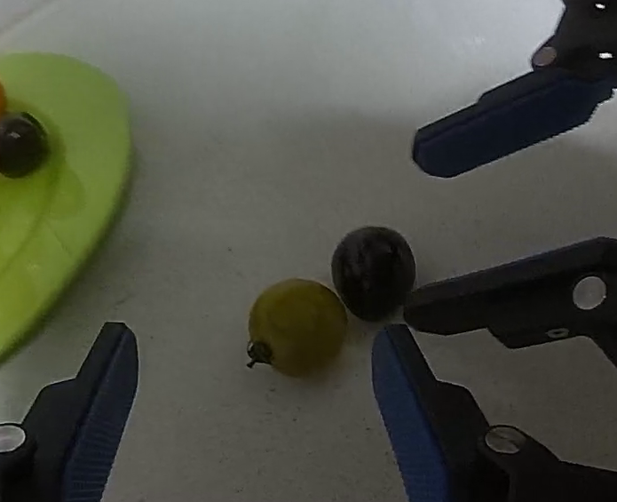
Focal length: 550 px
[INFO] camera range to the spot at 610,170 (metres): 0.204
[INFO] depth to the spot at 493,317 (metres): 0.113
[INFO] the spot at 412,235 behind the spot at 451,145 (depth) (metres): 0.044
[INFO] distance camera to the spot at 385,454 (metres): 0.143
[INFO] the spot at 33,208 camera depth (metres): 0.202
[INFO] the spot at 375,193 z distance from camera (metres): 0.204
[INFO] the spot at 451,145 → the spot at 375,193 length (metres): 0.061
